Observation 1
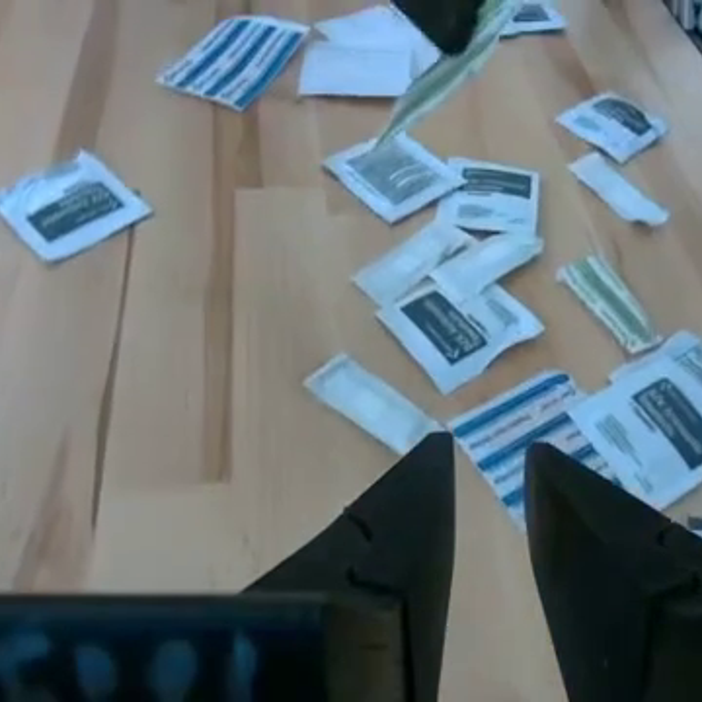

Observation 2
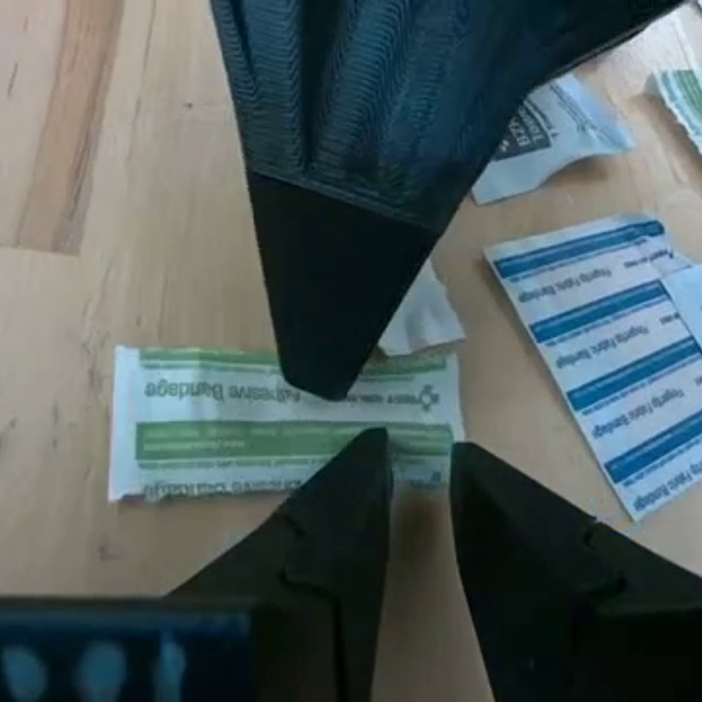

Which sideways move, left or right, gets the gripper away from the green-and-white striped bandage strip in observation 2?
Right
